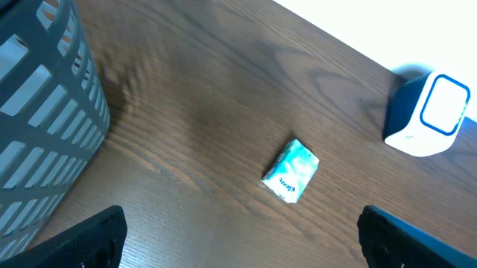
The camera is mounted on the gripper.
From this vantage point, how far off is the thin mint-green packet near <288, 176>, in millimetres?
~329 millimetres.
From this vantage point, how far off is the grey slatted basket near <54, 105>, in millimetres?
~184 millimetres.
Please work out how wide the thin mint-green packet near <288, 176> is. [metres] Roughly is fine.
~0.05 metres.
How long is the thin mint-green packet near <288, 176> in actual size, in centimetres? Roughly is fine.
~8 centimetres.
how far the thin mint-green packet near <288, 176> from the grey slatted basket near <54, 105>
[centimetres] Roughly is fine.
~27 centimetres.
